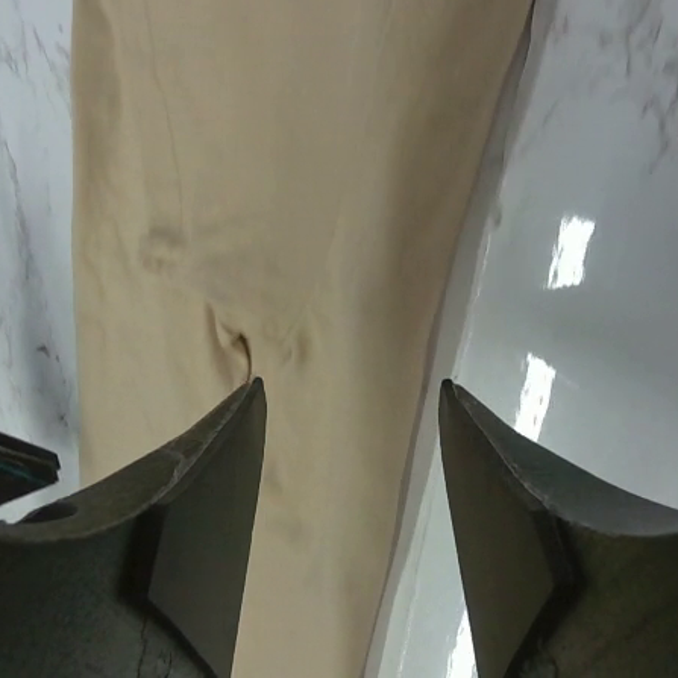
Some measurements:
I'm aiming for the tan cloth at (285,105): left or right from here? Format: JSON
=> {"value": "left"}
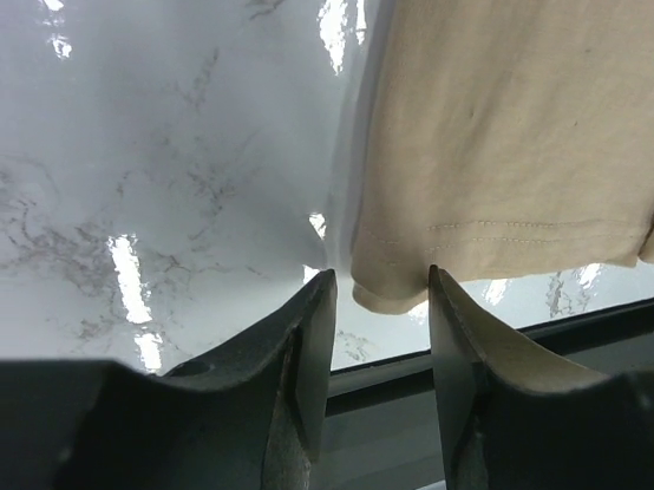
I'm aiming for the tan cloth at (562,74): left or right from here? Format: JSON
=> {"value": "right"}
